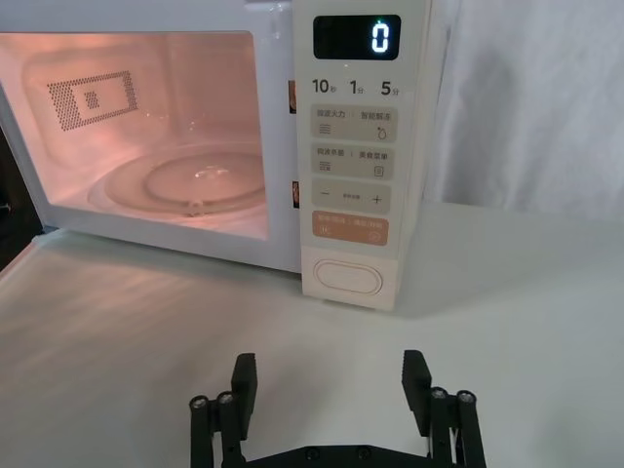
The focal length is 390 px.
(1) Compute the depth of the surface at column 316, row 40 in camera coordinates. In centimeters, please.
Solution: 23cm
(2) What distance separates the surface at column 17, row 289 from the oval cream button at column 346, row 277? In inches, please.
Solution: 13in
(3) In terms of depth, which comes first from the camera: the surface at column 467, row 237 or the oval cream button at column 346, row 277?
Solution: the oval cream button at column 346, row 277
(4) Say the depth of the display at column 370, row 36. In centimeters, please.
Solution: 22cm
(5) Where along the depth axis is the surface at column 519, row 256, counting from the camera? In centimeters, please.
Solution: 41cm
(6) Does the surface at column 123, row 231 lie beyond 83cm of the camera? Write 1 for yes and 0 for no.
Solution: 0
